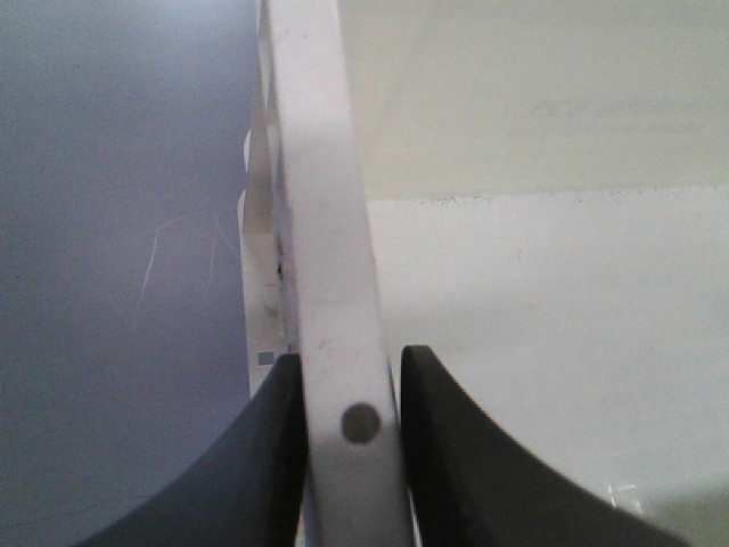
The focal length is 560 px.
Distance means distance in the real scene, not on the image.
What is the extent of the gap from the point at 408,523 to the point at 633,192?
16.78 inches

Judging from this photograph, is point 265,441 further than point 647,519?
No

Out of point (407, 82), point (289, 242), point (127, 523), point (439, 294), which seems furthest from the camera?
point (439, 294)

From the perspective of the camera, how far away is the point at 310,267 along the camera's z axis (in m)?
0.102

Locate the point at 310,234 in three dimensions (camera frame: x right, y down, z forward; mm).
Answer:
(-8, -3, 104)

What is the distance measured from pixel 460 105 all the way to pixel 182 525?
230 millimetres

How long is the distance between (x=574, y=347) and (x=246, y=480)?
315 mm

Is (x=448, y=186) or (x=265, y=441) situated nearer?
(x=265, y=441)

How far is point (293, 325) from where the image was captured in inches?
4.37

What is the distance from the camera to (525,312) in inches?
13.81

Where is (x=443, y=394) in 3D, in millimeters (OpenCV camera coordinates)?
(15, 24, 94)

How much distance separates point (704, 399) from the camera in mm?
364

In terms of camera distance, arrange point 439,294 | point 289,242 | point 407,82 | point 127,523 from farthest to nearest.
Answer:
point 439,294 > point 407,82 > point 289,242 > point 127,523

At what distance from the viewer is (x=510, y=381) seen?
1.062 ft

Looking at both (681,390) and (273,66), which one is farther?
(681,390)

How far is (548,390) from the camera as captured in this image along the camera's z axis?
33.0 cm

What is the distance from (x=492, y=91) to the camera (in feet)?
0.830

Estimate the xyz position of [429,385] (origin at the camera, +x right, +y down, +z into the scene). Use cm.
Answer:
(1.4, 2.4, 9.7)

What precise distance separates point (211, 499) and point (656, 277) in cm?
41.5

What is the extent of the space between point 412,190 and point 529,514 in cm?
29.6

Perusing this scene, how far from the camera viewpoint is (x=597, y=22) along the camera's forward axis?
222 mm

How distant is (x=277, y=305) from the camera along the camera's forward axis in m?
0.407

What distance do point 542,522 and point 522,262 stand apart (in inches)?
12.80
